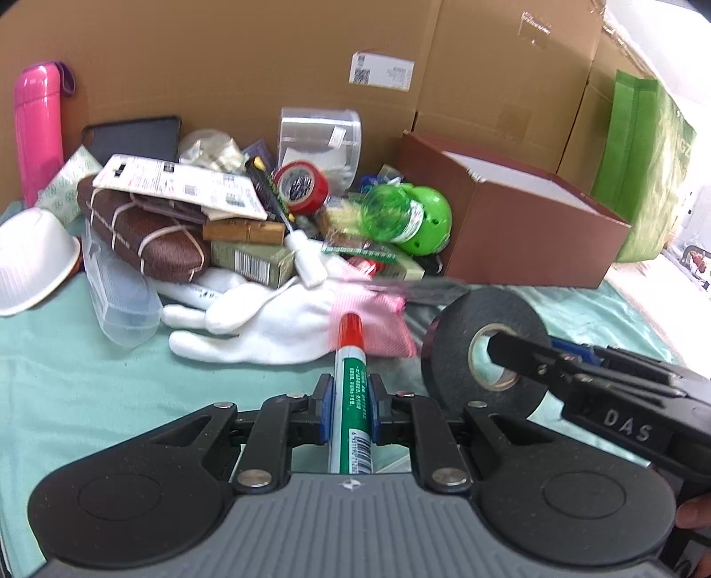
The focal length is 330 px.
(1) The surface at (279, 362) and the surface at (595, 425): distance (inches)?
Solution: 6.7 inches
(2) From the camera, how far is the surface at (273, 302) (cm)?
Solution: 21.3 centimetres
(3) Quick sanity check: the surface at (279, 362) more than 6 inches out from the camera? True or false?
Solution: True
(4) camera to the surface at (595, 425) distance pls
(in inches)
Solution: 3.8 inches
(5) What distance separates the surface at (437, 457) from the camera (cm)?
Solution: 6.7 centimetres
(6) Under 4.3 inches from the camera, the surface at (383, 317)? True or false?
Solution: False
